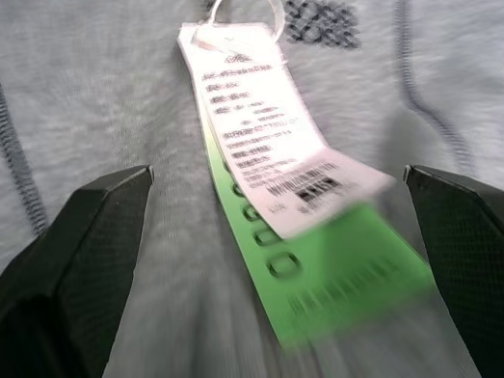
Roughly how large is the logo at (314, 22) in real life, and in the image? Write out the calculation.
True span ≈ 3.5 cm
Opposite edges: (286, 19), (356, 27)
Span in pixels = √((356 - 286)² + (27 - 19)²) = 70 px
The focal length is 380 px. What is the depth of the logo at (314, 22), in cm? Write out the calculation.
Distance = focal length · true span / span in pixels = 380 · 3.5 / 70 = 19.0 cm
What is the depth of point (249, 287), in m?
0.10
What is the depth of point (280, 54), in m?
0.16
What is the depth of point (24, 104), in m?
0.13
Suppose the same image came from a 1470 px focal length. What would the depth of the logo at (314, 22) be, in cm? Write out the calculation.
Distance = focal length · true span / span in pixels = 1470 · 3.5 / 70 = 73.5 cm
